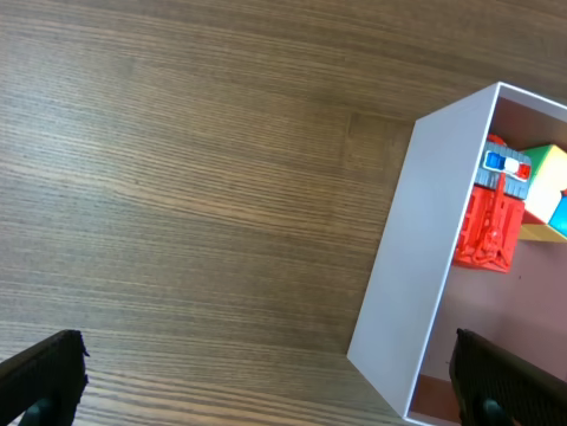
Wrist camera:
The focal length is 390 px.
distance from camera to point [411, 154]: 29.0 centimeters
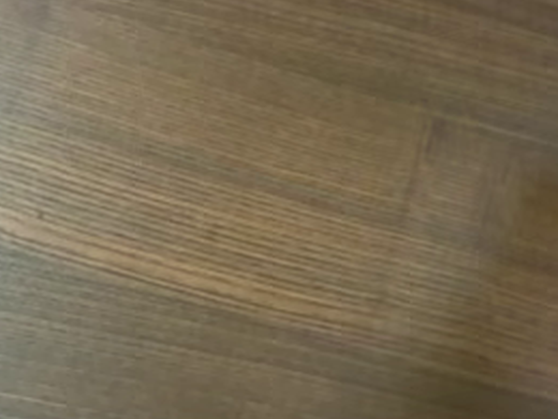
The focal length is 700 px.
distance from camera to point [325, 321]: 28.7 centimeters
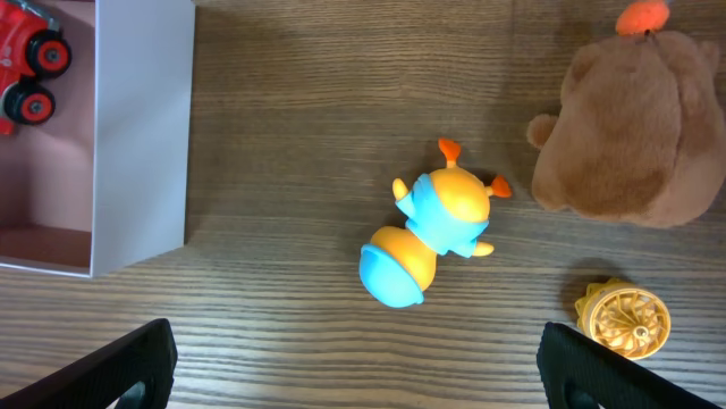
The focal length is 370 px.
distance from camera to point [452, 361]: 28.2 centimeters
